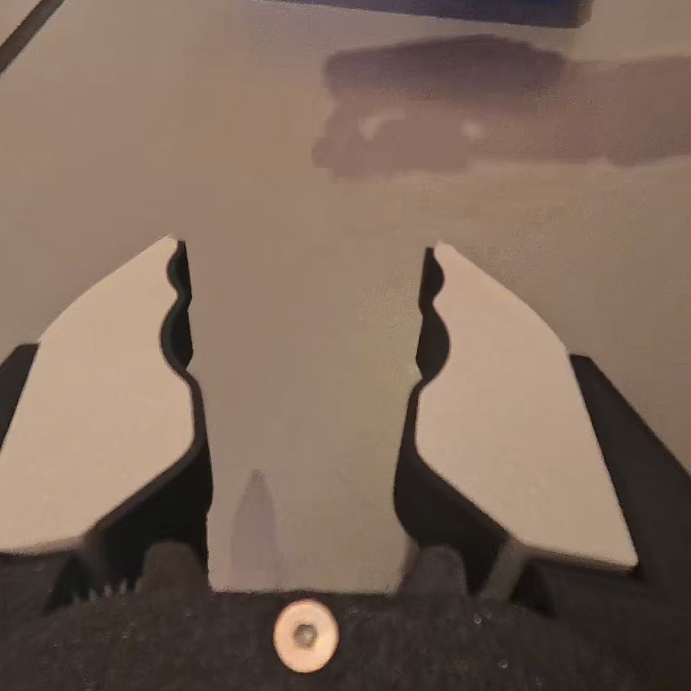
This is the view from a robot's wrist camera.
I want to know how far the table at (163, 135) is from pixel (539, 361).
329 mm

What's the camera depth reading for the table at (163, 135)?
336 mm

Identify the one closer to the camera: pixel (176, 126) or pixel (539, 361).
pixel (539, 361)

